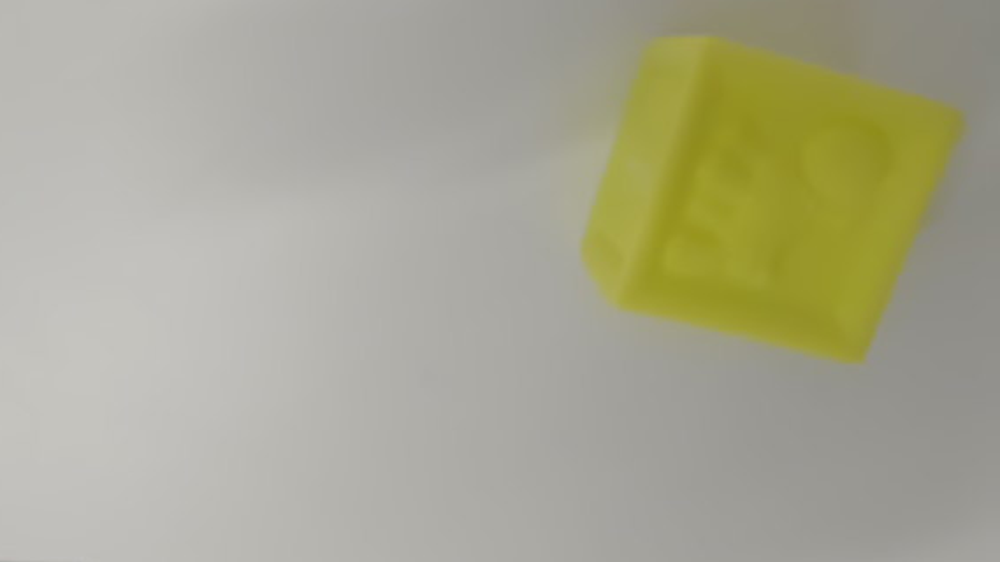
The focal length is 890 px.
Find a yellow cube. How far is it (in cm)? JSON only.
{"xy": [772, 180], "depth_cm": 17.7}
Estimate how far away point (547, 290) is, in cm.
23.6
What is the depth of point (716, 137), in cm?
17.3
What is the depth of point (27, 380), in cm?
24.4
